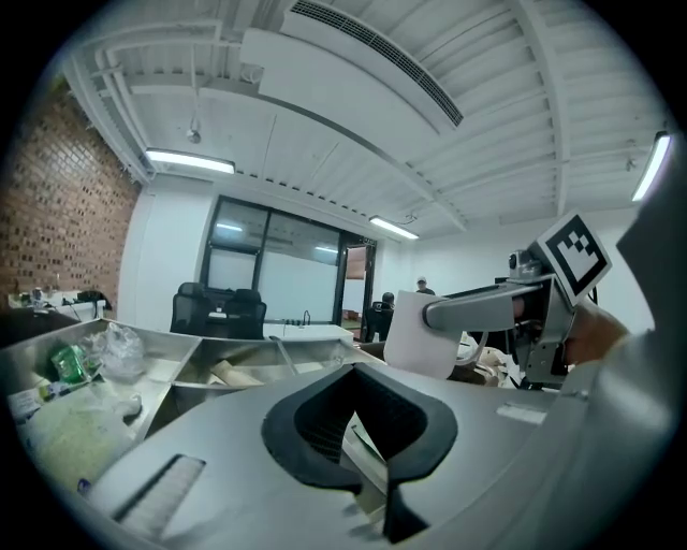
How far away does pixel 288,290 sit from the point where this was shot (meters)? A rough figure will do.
Approx. 2.91 m

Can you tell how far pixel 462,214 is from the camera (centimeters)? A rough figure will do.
Approx. 254 cm

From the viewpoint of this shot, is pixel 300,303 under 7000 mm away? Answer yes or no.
Yes

